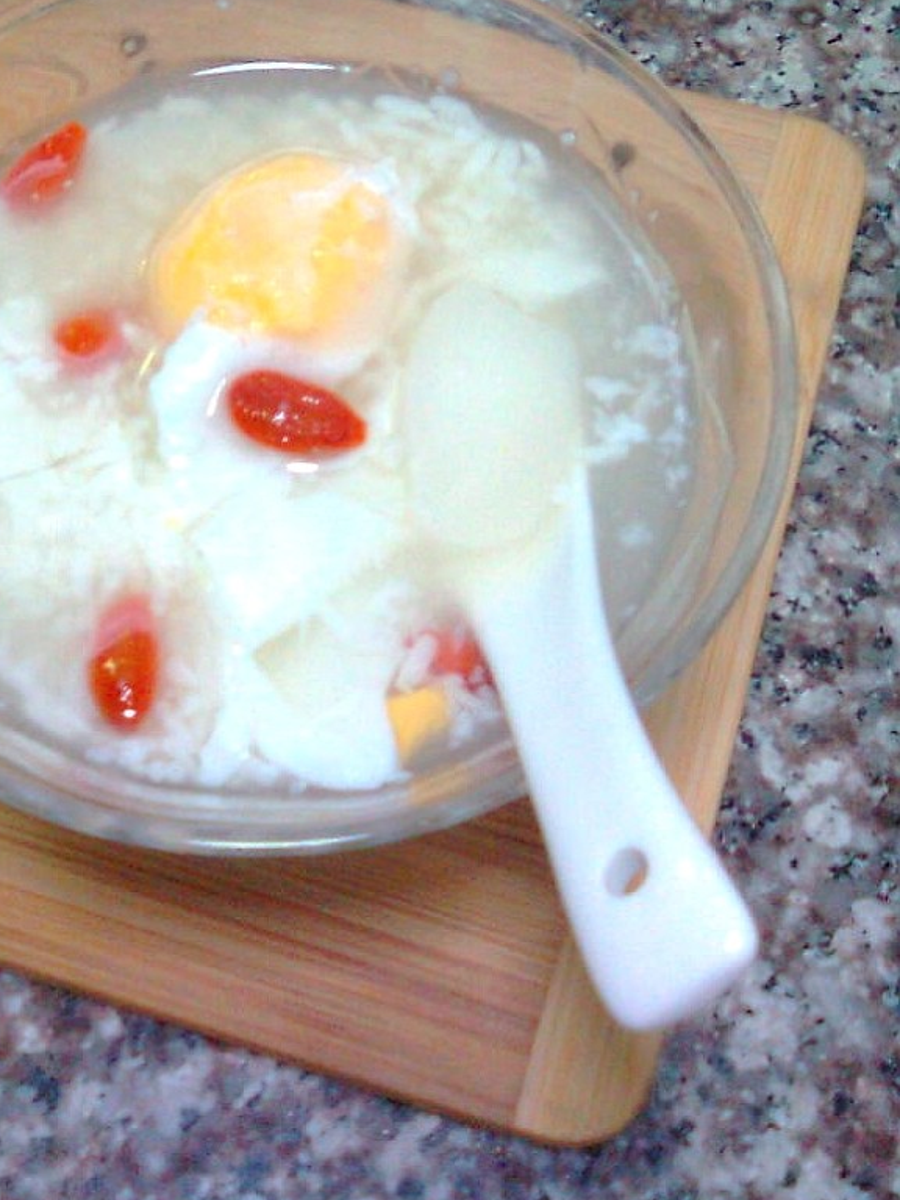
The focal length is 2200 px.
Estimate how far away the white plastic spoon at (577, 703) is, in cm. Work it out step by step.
Edges: (450, 294), (676, 1023)
Actual size parallel to the image plane: about 11.3 cm
Size in the image = sqrt((676 - 450)^2 + (1023 - 294)^2) = 763 px
Depth = focal length * actual size / size in the image = 2200 * 11.3 / 763 = 32.6 cm
